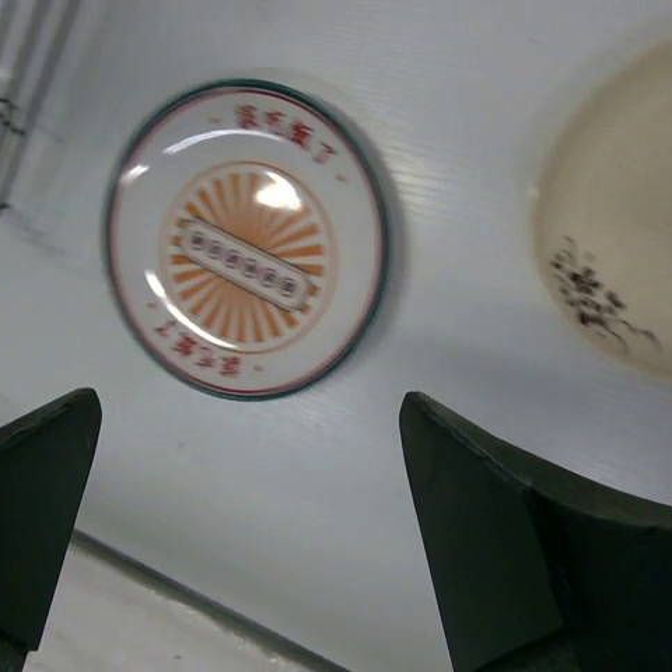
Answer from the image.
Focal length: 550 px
To keep the cream plate at (627, 231) in the shot while discarding one half, left or right, which half goes?
Left
After the wrist spins the camera 180 degrees about its viewing axis, where does the cream plate at (627, 231) appear, right or left?
Left
